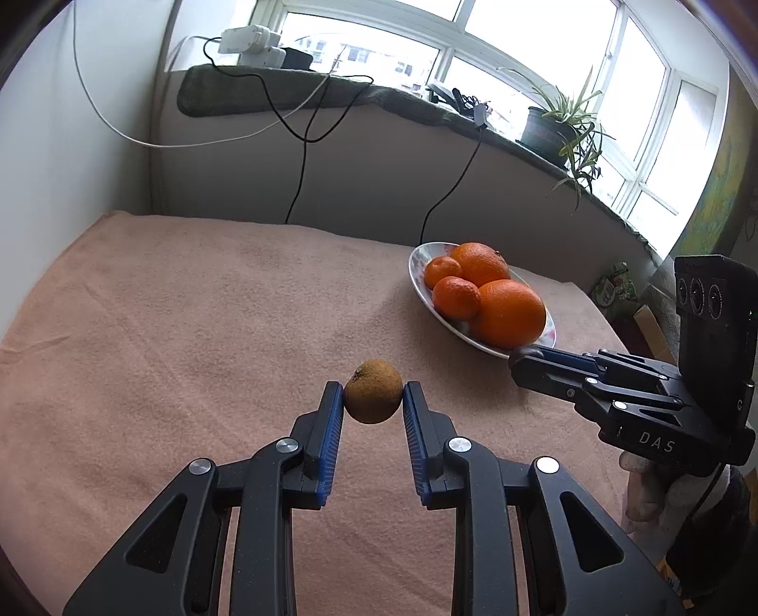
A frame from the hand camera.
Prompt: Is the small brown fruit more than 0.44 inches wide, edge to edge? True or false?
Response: true

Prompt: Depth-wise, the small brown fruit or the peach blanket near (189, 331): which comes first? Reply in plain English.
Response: the small brown fruit

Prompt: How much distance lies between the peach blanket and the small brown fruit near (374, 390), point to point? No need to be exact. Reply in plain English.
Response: Just about 6 inches.

